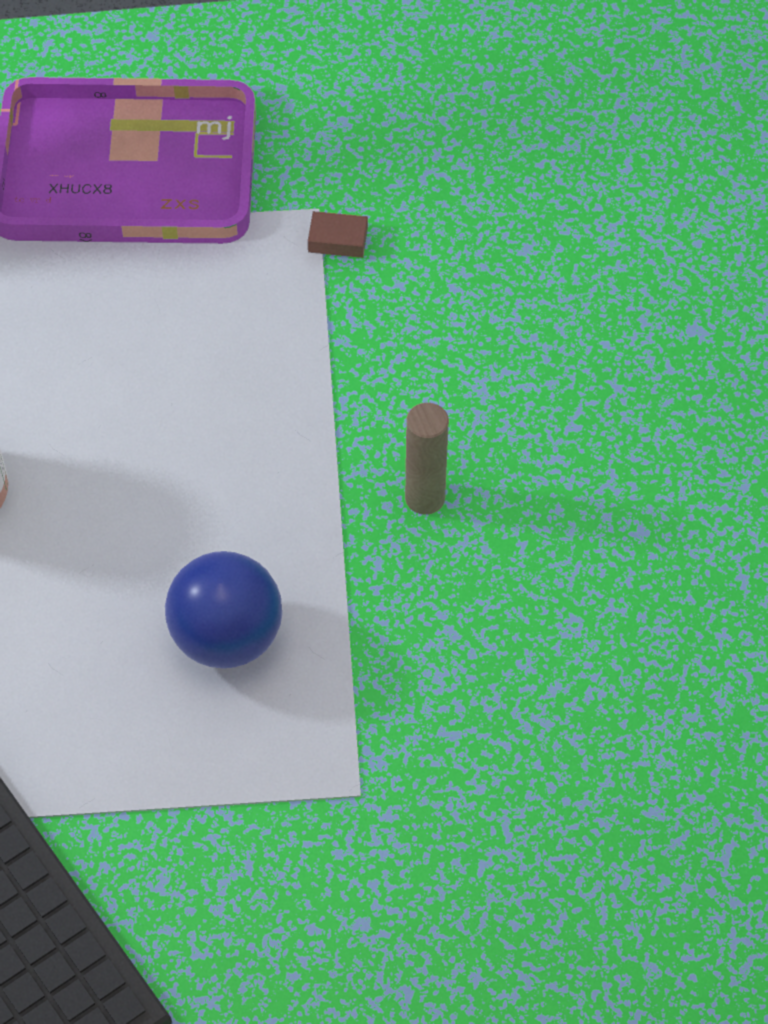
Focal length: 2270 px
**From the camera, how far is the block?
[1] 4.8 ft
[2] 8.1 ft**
1

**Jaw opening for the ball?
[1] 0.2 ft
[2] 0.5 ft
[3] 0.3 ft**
1

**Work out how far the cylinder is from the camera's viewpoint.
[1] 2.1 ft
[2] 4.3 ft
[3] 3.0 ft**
2

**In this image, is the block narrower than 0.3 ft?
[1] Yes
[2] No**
1

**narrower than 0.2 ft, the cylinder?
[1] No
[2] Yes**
2

